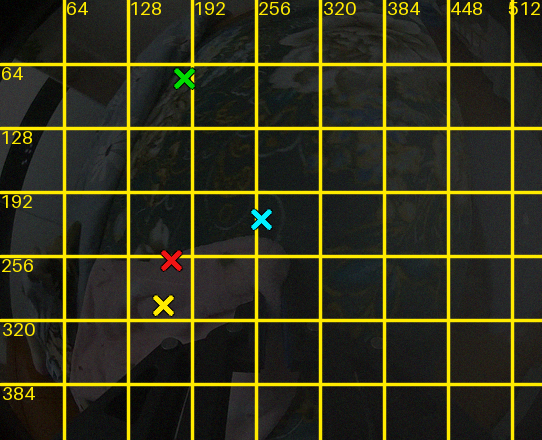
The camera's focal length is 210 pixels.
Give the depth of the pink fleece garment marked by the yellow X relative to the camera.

Around 0.146 m.

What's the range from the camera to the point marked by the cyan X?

I'd say 0.161 m.

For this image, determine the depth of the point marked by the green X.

That's 0.366 m.

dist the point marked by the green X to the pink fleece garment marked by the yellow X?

Roughly 0.492 m in a straight line.

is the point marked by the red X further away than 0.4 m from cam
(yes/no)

No.

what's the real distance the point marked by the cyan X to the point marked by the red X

Estimated: 0.087 m.

